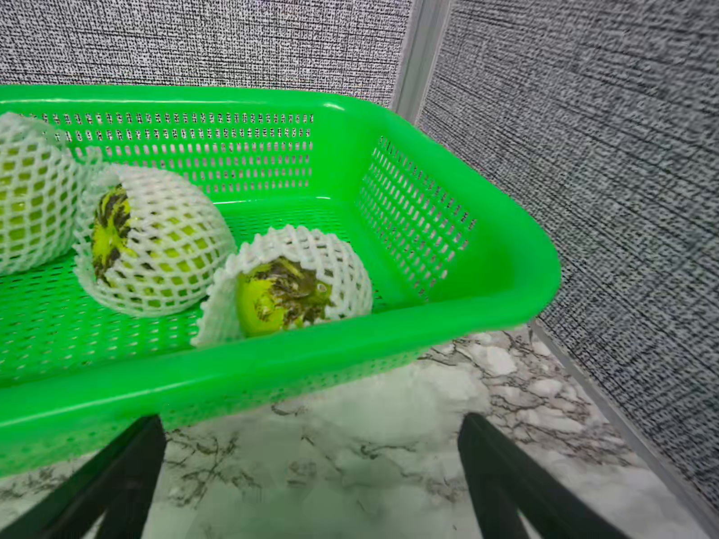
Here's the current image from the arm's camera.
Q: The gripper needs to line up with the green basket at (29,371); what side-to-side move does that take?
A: left by 16.7 centimeters
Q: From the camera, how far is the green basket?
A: 17.3 centimeters
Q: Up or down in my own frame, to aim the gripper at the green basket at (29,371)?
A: down
